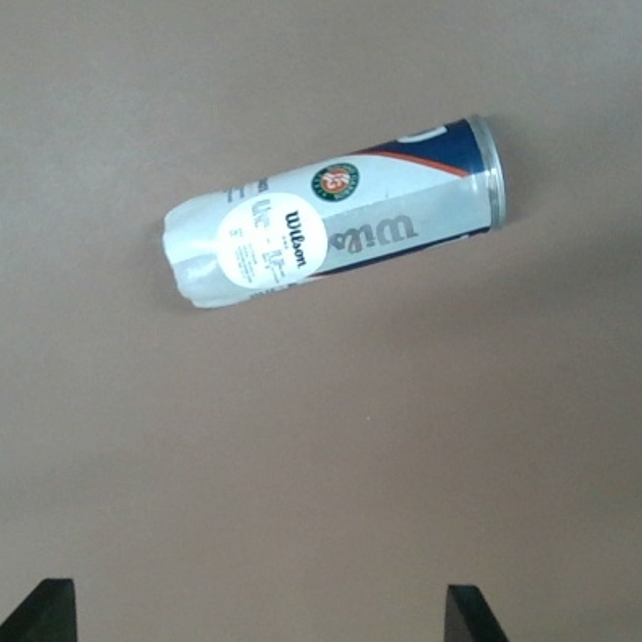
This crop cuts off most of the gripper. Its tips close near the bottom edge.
Which way and how far, horizontally and vertically, to line the fingers up with the can at (420, 190)? I need it in cm. Answer: right by 8.2, up by 15.9
The can at (420, 190): still ahead of the fingertips after they advance 40 centimeters in the direction they face? (yes/no) Answer: no
